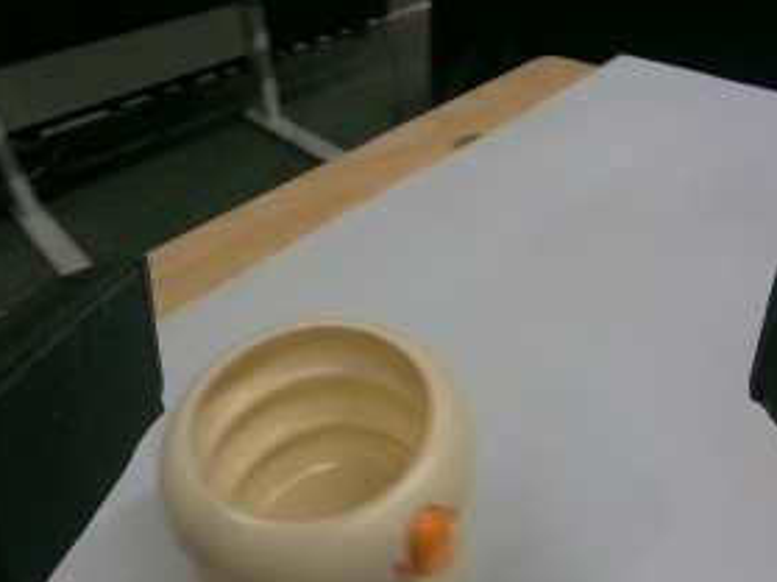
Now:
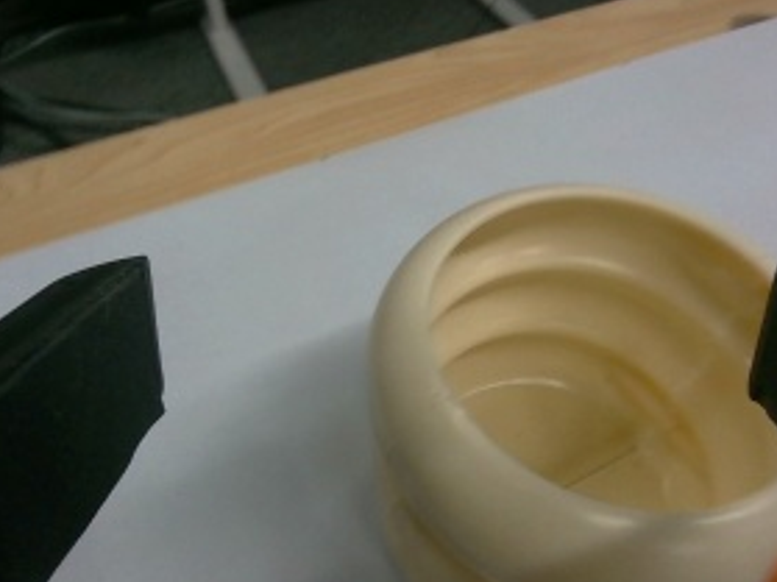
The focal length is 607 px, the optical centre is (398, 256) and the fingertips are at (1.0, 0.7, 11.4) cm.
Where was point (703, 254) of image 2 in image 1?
[385, 349]
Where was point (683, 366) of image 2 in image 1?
[412, 421]
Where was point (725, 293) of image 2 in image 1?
[402, 370]
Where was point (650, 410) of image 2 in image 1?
[404, 460]
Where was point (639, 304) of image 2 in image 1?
[366, 390]
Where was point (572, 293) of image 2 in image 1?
[321, 394]
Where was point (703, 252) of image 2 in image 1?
[384, 347]
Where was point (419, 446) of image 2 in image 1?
[209, 543]
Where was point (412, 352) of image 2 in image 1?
[187, 490]
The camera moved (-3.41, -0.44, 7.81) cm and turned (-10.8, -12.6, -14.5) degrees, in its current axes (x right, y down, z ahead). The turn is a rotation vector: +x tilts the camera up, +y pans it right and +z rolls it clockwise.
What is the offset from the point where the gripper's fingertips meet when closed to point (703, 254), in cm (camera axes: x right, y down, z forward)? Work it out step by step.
In image 1: (385, 349)
Lens distortion: small
Corrected for the turn = (385, 349) rotated by (10.8, 12.6, 14.5) degrees = (510, 246)
Shift in x = 510 - 703 = -193 px
Pixels from centre = 510 - 398 = 112 px
Depth = (focal length * move right - pixels from centre * move ahead) / shift = (607 * (-3.41) - 112 * 7.81) / (-193) = (-2069.87 - 874.72) / (-193) = -2944.59 / (-193) = 15.3 cm
Right of the camera = (x - centre x) * depth / focal length = (703 - 398) * 15.3 / 607 = 7.7 cm
Down from the camera = (y - centre y) * depth / focal length = (254 - 256) * 15.3 / 607 = -0.1 cm
Offset = (right, down, depth) - fingertips = (7.7, -0.1, 15.3) - (1.0, 0.7, 11.4) = (6.7, -0.8, 3.9) cm
Would the fingertips close on that exact spot? no
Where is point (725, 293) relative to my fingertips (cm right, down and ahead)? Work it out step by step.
In image 1: (402, 370)
Lens distortion: small
Corrected for the turn = (402, 370) rotated by (10.8, 12.6, 14.5) degrees = (521, 271)
Shift in x = 521 - 725 = -204 px
Pixels from centre = 521 - 398 = 123 px
Depth = (focal length * move right - pixels from centre * move ahead) / shift = (607 * (-3.41) - 123 * 7.81) / (-204) = (-2069.87 - 960.63) / (-204) = -3030.5 / (-204) = 14.9 cm
Right of the camera = (x - centre x) * depth / focal length = (725 - 398) * 14.9 / 607 = 8.0 cm
Down from the camera = (y - centre y) * depth / focal length = (293 - 256) * 14.9 / 607 = 0.9 cm
Offset = (right, down, depth) - fingertips = (8.0, 0.9, 14.9) - (1.0, 0.7, 11.4) = (7.0, 0.2, 3.5) cm
Would the fingertips close on that exact spot? no
